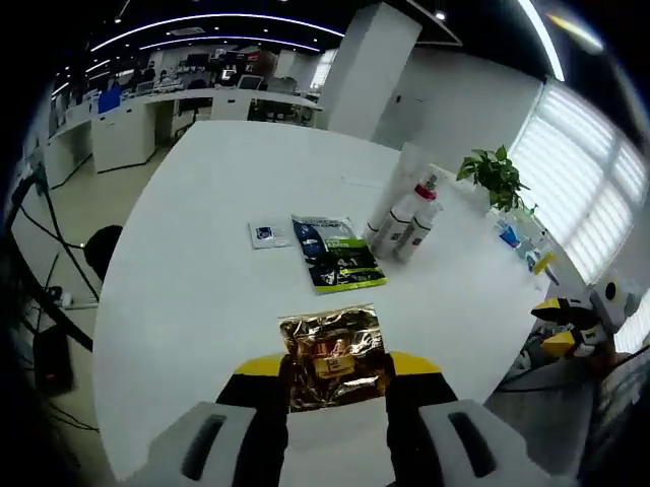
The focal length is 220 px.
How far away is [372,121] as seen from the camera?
237.4 centimetres

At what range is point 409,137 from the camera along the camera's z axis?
2.666 metres

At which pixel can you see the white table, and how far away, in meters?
[193, 294], 0.206 meters

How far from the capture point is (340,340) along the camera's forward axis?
121 millimetres

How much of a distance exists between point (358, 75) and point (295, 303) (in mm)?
2711

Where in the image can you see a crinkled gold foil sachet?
(332, 356)

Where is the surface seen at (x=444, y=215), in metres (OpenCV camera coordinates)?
(0.361, -0.136, 0.631)

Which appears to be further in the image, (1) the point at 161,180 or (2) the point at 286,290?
(1) the point at 161,180

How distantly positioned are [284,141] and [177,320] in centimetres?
66.9

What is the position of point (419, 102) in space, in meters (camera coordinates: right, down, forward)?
(1.251, -2.256, 2.357)

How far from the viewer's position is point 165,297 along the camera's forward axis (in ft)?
0.615

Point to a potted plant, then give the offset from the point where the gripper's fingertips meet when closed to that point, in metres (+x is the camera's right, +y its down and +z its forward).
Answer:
(495, 176), offset (0.782, -0.444, 0.645)

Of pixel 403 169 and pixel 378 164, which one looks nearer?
pixel 403 169

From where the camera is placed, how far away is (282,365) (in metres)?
0.089

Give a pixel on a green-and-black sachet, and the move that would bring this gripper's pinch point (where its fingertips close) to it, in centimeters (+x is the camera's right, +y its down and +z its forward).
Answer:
(336, 266), offset (0.6, -3.7, 18.0)

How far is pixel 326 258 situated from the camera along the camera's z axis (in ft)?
1.017

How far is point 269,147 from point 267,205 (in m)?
0.327

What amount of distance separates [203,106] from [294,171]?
9.720ft

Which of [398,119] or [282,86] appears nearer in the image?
[282,86]

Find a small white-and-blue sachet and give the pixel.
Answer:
[268, 235]

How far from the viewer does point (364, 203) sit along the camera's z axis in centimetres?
48.0

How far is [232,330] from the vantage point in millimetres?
197
